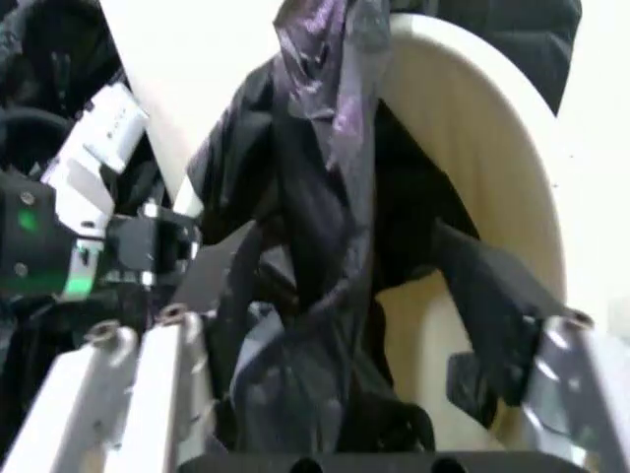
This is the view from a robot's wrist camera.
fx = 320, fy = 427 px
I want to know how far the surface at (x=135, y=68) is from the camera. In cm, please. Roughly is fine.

That's 55 cm.

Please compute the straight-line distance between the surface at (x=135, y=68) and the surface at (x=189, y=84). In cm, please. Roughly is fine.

It's about 11 cm.

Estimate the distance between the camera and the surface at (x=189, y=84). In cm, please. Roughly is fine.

It's 52 cm away.

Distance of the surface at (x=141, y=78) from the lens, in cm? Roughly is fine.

Close to 55 cm.

